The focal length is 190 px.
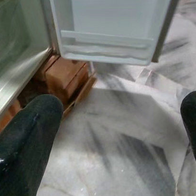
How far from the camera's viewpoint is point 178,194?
29.41 inches

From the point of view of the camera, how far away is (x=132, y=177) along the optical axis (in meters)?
0.78

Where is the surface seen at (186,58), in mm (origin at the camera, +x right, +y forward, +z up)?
(547, 1177, 243)

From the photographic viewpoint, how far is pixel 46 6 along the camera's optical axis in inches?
24.59

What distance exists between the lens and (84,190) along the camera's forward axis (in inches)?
29.32

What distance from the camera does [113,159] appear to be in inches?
32.11

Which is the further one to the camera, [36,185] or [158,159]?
[158,159]

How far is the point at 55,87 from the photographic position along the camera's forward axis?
867 millimetres

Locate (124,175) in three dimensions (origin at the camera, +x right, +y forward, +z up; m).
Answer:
(0.104, 0.780, -0.308)

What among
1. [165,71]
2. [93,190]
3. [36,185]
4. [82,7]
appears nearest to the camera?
[36,185]

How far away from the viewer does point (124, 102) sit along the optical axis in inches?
38.22

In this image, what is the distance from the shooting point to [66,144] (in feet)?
2.78

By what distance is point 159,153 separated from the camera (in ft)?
2.74

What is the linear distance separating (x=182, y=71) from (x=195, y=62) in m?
0.13

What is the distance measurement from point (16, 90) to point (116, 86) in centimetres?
51.0

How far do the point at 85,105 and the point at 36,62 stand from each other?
0.31m

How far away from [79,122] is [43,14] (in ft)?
1.58

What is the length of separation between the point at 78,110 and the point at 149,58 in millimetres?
441

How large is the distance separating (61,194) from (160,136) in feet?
1.57

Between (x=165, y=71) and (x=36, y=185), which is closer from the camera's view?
(x=36, y=185)

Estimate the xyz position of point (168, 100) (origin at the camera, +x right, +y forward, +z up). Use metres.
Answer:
(0.361, 0.985, -0.014)

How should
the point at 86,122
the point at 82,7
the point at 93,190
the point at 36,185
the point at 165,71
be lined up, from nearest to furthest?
the point at 36,185, the point at 82,7, the point at 93,190, the point at 86,122, the point at 165,71

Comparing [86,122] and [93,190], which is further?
[86,122]
